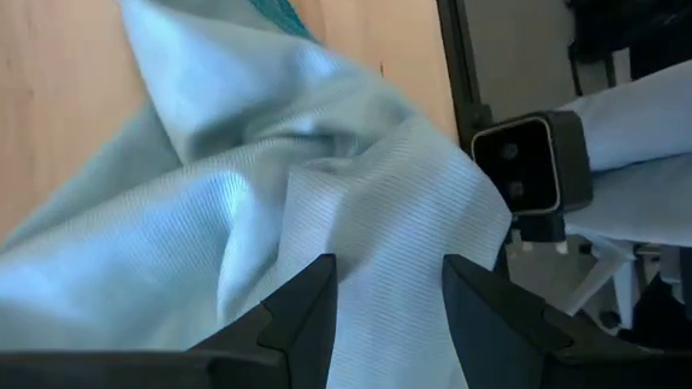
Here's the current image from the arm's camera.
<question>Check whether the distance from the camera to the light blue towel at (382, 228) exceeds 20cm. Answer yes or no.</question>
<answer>No.</answer>
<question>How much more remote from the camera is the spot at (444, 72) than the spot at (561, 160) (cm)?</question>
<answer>4.5cm.</answer>
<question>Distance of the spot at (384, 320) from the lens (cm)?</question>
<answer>12.1cm.</answer>
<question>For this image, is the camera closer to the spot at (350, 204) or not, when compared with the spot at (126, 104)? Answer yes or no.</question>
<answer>Yes.</answer>
